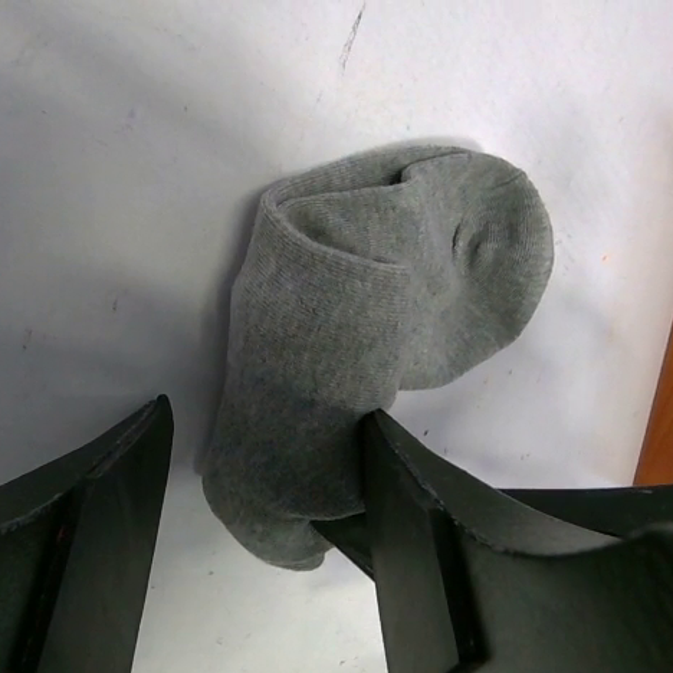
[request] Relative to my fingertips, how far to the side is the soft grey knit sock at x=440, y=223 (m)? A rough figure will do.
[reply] right by 0.05 m
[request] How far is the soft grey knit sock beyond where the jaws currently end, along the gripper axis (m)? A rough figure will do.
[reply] 0.06 m
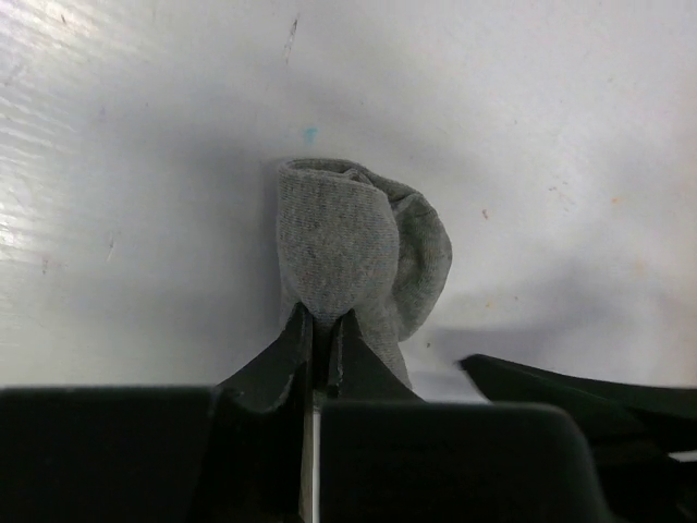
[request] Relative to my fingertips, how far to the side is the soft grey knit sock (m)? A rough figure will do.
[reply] right by 0.01 m
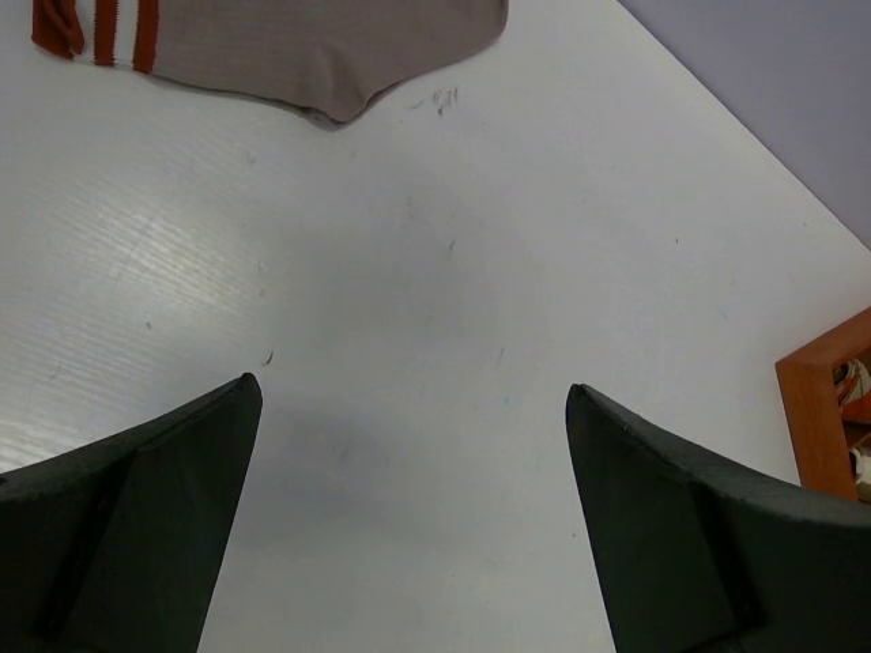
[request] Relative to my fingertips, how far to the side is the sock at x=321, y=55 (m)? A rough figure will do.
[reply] left by 0.07 m
